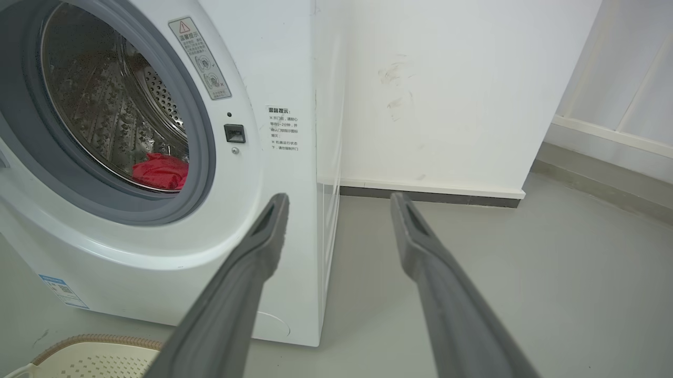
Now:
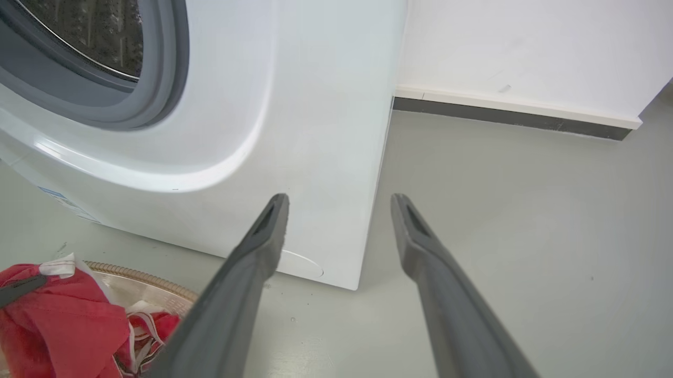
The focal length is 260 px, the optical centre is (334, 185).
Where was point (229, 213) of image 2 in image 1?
hidden
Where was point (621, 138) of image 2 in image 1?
[515, 206]
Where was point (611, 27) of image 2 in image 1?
[481, 134]
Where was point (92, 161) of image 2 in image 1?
[110, 250]
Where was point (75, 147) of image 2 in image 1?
[99, 239]
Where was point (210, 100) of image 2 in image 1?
[219, 205]
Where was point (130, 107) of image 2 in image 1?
[163, 210]
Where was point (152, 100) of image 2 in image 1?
[181, 206]
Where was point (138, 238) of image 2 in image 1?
[121, 321]
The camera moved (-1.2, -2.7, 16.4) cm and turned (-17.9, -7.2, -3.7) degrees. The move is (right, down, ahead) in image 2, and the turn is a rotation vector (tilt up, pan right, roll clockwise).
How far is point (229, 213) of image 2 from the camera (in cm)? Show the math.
Same point in image 1: hidden, so can't triangulate
Depth by eye ≈ 32.6 cm
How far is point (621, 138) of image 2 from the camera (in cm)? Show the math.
Same point in image 1: (515, 206)
Lens distortion: too large to triangulate
Depth by eye ≈ 68.9 cm
